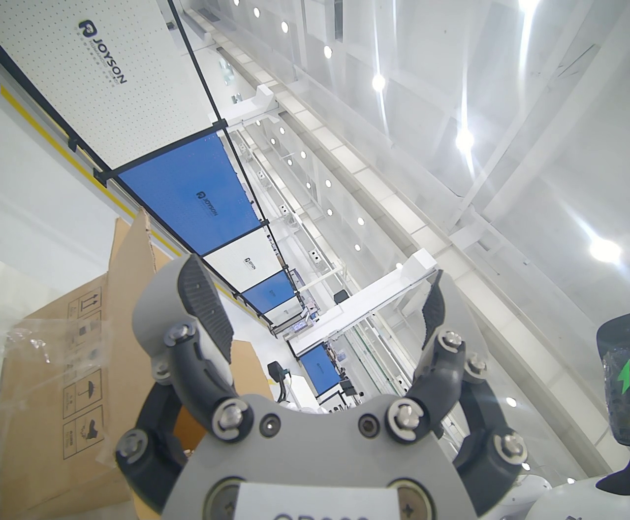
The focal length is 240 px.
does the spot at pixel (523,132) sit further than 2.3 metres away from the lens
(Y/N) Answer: Y
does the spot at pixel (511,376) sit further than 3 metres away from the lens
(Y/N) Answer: Y
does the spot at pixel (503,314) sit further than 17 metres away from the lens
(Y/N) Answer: N
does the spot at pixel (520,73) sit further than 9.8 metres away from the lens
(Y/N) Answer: N
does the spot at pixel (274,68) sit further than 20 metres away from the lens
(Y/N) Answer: N
